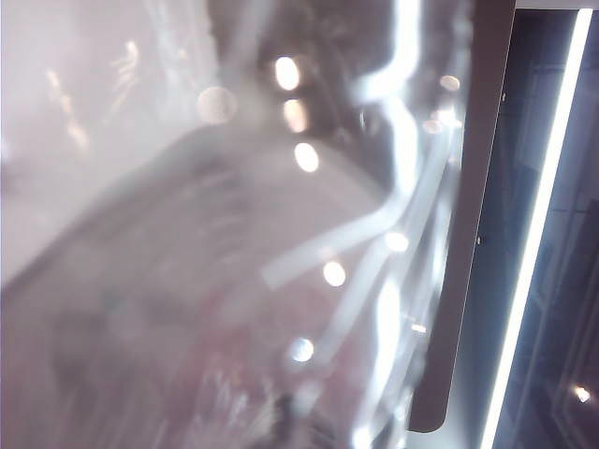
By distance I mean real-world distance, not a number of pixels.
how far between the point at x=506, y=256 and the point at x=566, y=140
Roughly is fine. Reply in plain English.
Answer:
Roughly 100 centimetres.
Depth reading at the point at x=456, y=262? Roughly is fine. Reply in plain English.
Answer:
Somewhere near 55 centimetres.
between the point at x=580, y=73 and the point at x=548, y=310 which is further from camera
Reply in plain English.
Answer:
The point at x=548, y=310, by depth.
